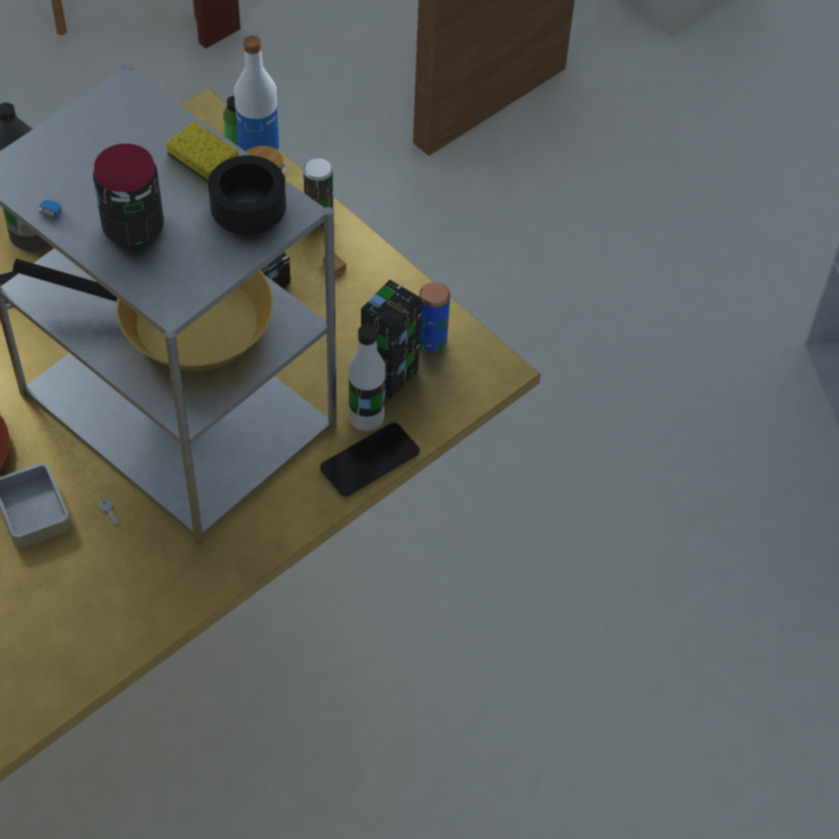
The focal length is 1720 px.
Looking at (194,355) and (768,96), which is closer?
(194,355)

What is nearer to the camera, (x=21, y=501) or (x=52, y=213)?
(x=52, y=213)

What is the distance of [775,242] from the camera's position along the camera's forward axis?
4377mm

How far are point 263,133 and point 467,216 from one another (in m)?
1.317

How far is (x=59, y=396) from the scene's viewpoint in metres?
2.906

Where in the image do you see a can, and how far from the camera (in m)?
(319, 182), 3.060 m

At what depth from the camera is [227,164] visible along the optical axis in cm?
245.1

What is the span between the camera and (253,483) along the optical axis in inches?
110.86

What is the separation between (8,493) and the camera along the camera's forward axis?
2.802m

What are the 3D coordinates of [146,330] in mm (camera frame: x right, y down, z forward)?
(-422, -137, 2658)

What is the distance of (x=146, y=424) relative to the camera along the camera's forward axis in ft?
9.444

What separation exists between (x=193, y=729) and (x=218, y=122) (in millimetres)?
1238

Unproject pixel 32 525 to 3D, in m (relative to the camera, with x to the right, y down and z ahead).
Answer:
(-0.624, 0.171, 2.768)

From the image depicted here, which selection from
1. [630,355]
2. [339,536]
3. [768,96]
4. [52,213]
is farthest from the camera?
[768,96]

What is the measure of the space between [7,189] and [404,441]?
789 millimetres

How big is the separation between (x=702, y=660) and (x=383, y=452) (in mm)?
1144

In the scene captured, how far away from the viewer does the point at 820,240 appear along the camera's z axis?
14.391 ft

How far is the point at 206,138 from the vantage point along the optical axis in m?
2.510
